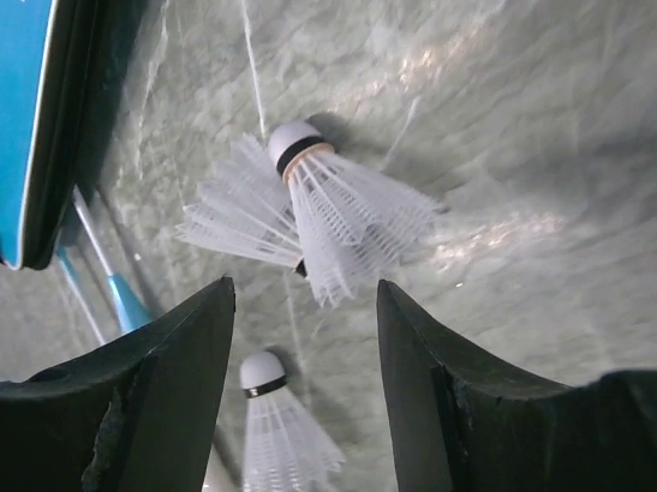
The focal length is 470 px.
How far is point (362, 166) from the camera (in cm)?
21.6
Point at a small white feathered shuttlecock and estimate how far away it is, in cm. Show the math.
Location: (242, 217)
Opposite edges: (239, 254), (266, 152)
Apparent size = √((266 − 239)² + (254 − 152)²) = 106 px
True size ≈ 4.9 cm
Depth = focal length × true size / apparent size = 470 × 4.9 / 106 = 21.7 cm
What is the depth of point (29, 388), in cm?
6.2
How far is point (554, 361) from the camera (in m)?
0.200
